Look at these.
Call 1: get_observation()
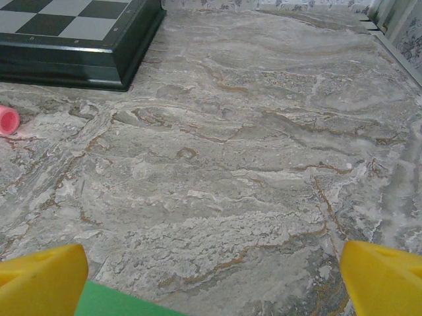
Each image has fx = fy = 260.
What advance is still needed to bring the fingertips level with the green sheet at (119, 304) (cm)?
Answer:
1.9 cm from the fingertips.
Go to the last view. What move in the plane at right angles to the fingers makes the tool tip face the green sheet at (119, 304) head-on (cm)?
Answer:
Approximately 4.9 cm to the left and 5.4 cm down.
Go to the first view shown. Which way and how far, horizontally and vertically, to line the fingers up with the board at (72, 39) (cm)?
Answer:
Jog 12.1 cm to the left and 7.1 cm up.
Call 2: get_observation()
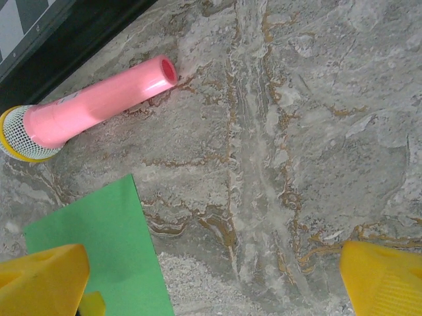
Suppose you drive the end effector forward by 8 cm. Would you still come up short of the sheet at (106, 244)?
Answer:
Yes.
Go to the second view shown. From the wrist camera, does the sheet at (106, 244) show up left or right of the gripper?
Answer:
I'm going with left.
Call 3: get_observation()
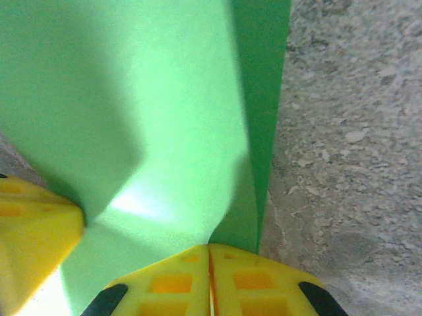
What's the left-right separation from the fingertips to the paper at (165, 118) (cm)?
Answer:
Something like 1.5 cm to the left.
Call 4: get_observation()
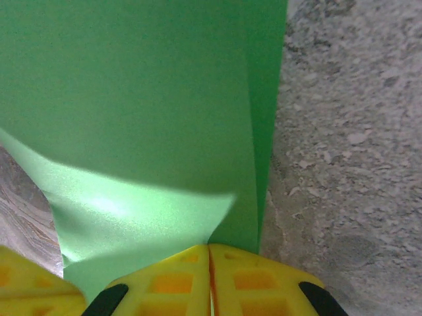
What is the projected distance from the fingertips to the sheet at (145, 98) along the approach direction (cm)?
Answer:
About 0.7 cm.
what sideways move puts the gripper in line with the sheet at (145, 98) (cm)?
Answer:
2.1 cm to the left.
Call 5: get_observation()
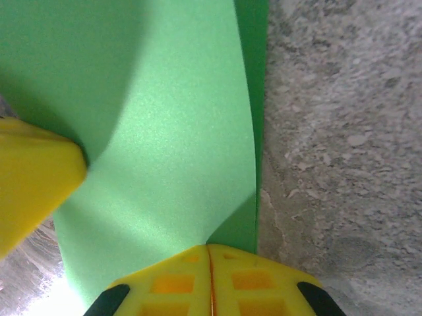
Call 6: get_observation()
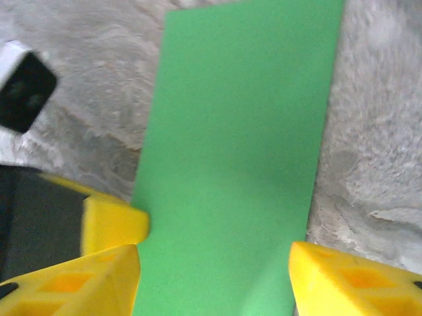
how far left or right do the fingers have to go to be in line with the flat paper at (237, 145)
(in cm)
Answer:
About 1.3 cm to the right.
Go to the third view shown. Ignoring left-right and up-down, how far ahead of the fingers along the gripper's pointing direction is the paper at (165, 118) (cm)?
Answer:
The paper at (165, 118) is 0.6 cm ahead.
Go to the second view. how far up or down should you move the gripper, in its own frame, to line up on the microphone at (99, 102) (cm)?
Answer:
Move 3.0 cm up.
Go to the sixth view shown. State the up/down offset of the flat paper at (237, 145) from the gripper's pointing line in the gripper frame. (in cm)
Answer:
Offset is 1.9 cm up.
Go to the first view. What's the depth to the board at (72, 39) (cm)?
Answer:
22.1 cm from the camera.
